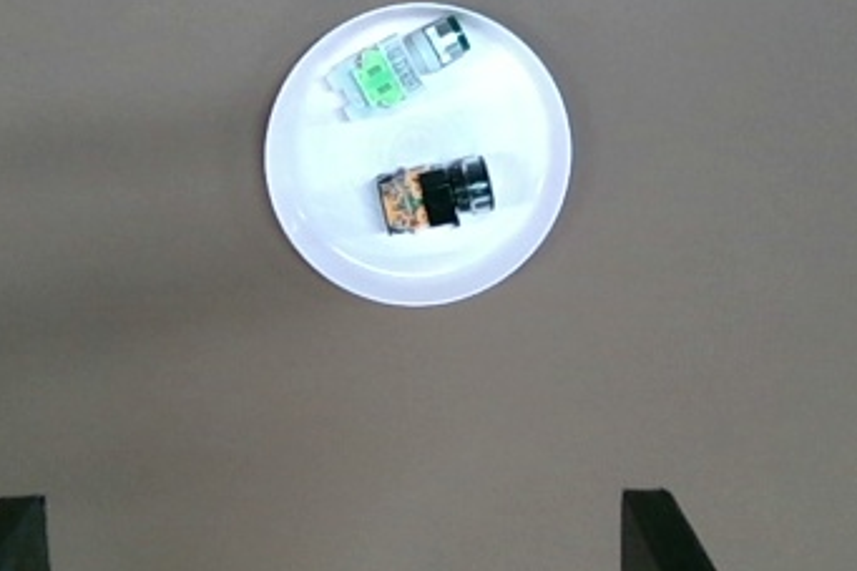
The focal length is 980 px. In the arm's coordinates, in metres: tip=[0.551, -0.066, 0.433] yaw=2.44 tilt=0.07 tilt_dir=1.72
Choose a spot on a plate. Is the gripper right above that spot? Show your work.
Plate: pixel (496, 104)
Where the gripper would land: (336, 142)
Error right in the image ≈ 0.098 m
Error up in the image ≈ 0.021 m
Image right, in the arm's axes = (cos(yaw), sin(yaw)) = (cos(2.44), sin(2.44)) = (-0.764, 0.645)
Image up, in the arm's axes = (-sin(yaw), cos(yaw)) = (-0.645, -0.764)
Move = error right * image right + error up * image up = 0.098 * (-0.764, 0.645) + 0.021 * (-0.645, -0.764) = (-0.088, 0.047) m
Goal = tip + move = (0.551, -0.066) + (-0.088, 0.047) = (0.463, -0.019) m
Length of the move = sqrt((-0.088)^2 + 0.047^2) = 0.100 m
Lined up (within 0.02 m)? 0.100 >= 0.02, so no
